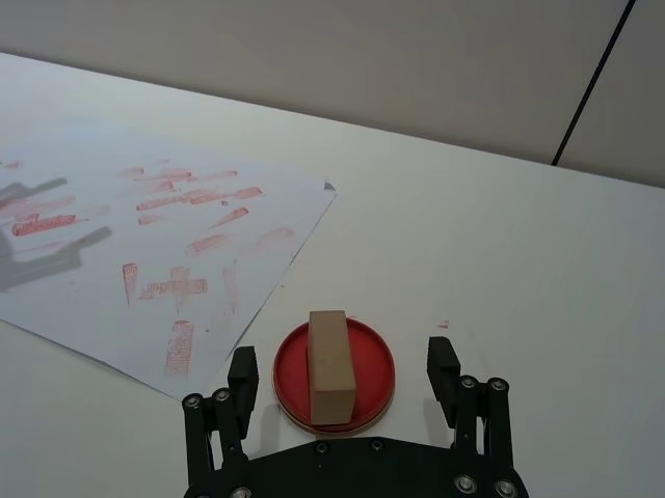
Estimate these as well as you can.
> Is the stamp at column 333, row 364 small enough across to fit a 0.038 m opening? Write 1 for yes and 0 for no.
1
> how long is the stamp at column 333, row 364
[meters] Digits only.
0.052
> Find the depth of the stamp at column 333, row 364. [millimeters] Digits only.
180
